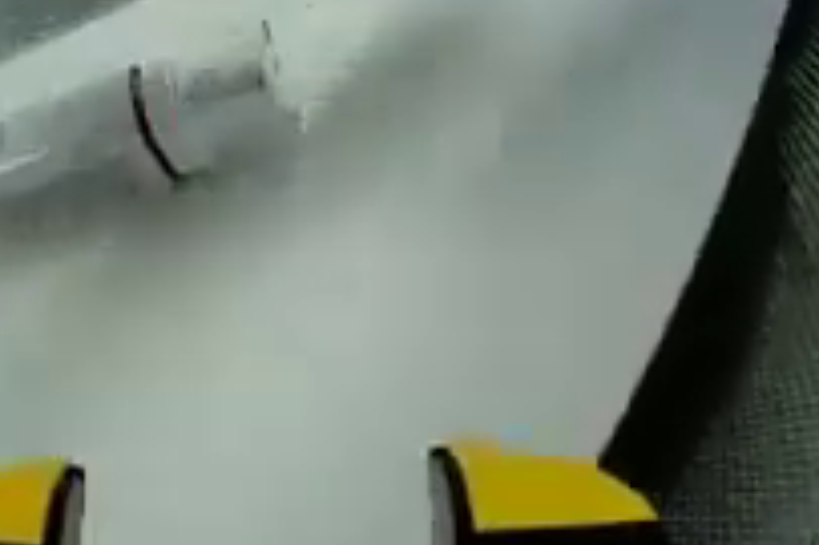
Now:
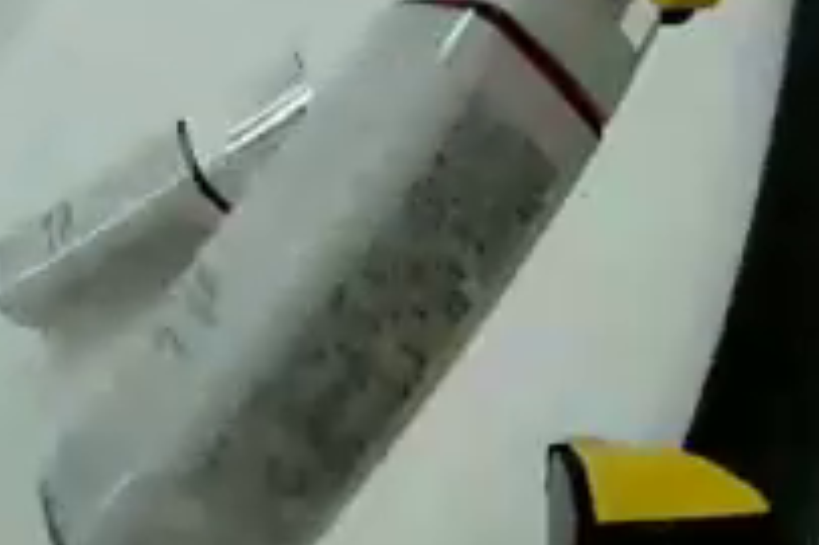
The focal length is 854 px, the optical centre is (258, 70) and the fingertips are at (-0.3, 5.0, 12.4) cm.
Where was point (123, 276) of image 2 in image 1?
[45, 210]
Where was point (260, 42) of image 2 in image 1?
[232, 6]
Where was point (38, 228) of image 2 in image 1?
out of view
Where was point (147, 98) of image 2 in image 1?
[105, 37]
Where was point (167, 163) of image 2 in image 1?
[113, 106]
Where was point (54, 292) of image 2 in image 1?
out of view
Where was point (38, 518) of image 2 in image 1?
out of view
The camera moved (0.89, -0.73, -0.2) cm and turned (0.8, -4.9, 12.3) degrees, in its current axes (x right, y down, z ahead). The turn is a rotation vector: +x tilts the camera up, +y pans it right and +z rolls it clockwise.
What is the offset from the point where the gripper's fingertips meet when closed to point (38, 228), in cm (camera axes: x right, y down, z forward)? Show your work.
Match in image 1: out of view, so can't triangulate
Estimated depth ≈ 25.7 cm
Right of the camera ≈ -6.9 cm
Down from the camera ≈ 4.9 cm
Offset = (right, down, depth) - fingertips = (-6.9, 4.9, 25.7) - (-0.3, 5.0, 12.4) = (-6.6, -0.1, 13.3) cm
If I closed now, would that point be between the fingertips? no
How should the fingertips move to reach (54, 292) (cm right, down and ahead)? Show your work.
Match in image 1: out of view, so can't triangulate
Estimated depth ≈ 24.9 cm
Right of the camera ≈ -6.2 cm
Down from the camera ≈ 6.8 cm
Offset = (right, down, depth) - fingertips = (-6.2, 6.8, 24.9) - (-0.3, 5.0, 12.4) = (-5.9, 1.8, 12.5) cm
If I closed now, would that point be between the fingertips? no
